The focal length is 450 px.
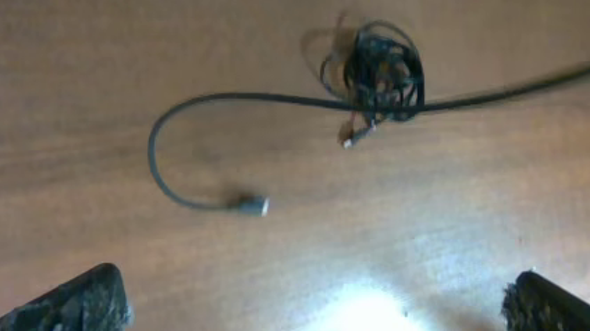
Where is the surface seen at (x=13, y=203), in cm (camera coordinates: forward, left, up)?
(32.6, 19.3, -2.6)

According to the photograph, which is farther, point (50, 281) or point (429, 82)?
point (429, 82)

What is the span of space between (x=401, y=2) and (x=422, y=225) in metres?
0.237

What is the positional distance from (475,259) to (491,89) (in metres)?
0.198

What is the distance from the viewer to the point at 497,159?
1.703 ft

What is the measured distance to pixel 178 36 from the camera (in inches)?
14.50

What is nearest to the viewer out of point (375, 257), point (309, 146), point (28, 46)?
point (28, 46)

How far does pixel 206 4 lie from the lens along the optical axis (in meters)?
0.377

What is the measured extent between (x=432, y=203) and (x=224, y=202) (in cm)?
22.5

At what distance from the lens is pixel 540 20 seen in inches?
21.67

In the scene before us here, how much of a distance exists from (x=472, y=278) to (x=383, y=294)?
12.2 centimetres

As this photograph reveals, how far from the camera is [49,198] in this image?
33.4 centimetres

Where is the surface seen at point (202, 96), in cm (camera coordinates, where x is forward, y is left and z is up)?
(37.7, 7.6, 5.7)

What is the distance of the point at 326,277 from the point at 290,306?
42 millimetres

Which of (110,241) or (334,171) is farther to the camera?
(334,171)

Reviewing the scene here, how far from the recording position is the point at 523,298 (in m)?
0.091

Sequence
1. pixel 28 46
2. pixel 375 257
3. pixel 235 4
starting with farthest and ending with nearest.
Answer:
1. pixel 375 257
2. pixel 235 4
3. pixel 28 46

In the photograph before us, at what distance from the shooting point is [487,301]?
51.5 cm

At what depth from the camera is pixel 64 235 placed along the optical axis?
339 millimetres

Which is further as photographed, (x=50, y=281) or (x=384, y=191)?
(x=384, y=191)

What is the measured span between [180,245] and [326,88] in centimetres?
18.9

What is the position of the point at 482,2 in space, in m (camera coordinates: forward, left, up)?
(0.507, -0.222, 0.193)

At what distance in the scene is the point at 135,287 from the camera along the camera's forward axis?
36.0 centimetres
